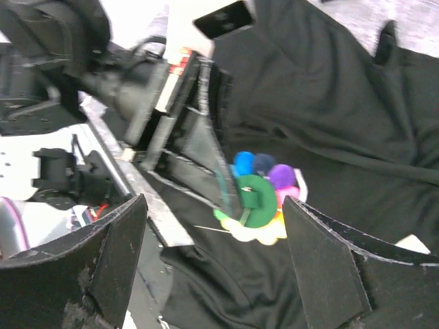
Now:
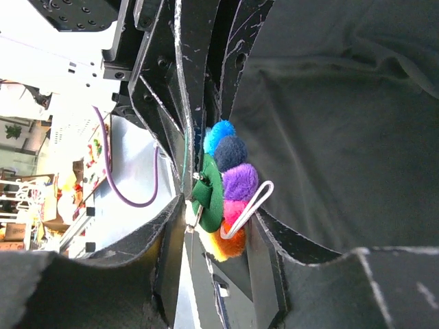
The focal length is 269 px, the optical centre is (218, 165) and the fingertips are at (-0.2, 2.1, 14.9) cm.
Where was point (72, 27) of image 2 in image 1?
[21, 133]
